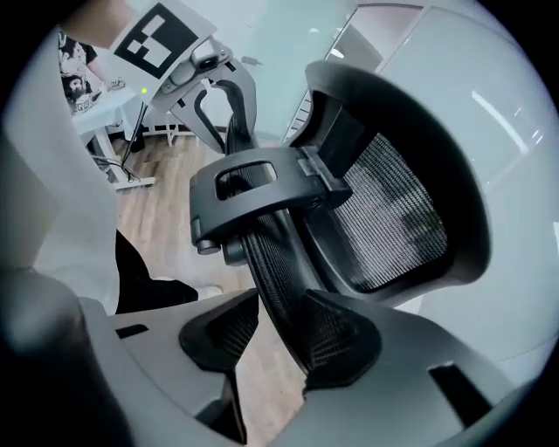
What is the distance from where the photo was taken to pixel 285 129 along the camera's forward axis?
5.308ft

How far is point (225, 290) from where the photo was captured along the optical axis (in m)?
0.784

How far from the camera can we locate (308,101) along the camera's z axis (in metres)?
1.390
